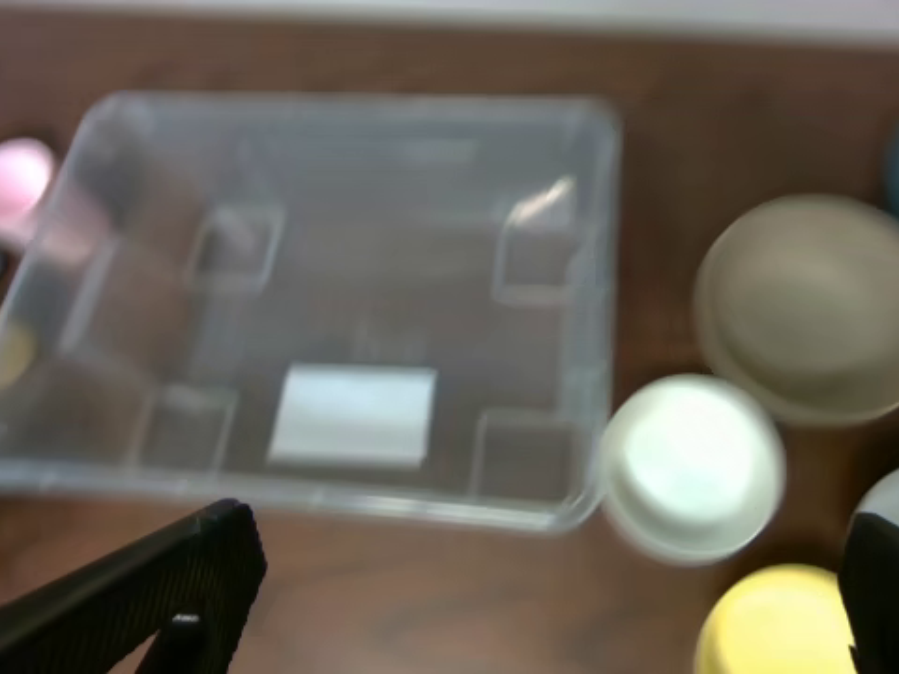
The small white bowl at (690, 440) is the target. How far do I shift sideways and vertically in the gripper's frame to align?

Right: 109 mm and down: 189 mm.

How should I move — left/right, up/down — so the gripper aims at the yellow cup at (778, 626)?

Right: 158 mm and down: 277 mm.

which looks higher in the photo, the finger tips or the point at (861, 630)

The finger tips.

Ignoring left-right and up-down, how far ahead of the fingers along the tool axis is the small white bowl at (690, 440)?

308 mm.

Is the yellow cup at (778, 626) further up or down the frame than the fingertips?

Down.

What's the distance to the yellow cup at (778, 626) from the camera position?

407 mm.

